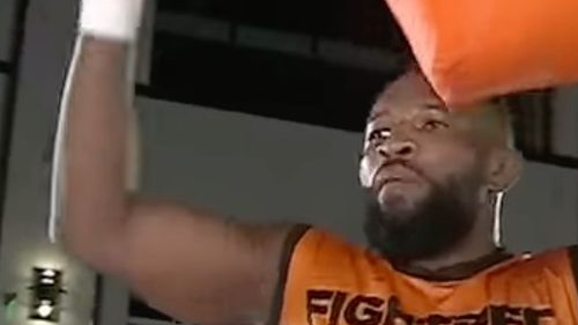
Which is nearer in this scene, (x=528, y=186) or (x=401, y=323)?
(x=401, y=323)

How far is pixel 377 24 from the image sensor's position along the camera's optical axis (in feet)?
30.9

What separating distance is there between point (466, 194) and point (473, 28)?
1.13 ft

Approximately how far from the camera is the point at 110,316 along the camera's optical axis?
8437mm

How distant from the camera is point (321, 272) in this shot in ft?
5.28

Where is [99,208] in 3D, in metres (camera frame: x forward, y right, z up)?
(1.58, -0.17, -0.04)

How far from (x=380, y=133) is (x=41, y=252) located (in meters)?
6.74

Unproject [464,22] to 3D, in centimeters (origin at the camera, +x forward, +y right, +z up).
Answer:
(134, 14, 11)

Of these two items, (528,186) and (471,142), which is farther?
(528,186)

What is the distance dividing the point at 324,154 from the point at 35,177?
1.55 meters

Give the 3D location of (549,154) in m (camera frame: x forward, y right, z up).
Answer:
(9.58, 1.47, 0.05)

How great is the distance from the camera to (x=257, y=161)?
886 centimetres

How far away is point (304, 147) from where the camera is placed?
897 cm

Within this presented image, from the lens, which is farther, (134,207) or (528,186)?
(528,186)

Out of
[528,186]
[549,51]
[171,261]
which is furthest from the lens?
[528,186]

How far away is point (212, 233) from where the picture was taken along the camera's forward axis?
163 centimetres

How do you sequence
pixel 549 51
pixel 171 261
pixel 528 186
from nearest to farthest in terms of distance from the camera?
pixel 549 51, pixel 171 261, pixel 528 186

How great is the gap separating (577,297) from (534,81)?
0.89 feet

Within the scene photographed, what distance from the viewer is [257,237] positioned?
1.64 meters

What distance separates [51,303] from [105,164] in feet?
22.0

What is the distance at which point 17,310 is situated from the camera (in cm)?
817

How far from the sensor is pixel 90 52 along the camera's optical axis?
156 centimetres

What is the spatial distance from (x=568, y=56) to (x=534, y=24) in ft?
0.14
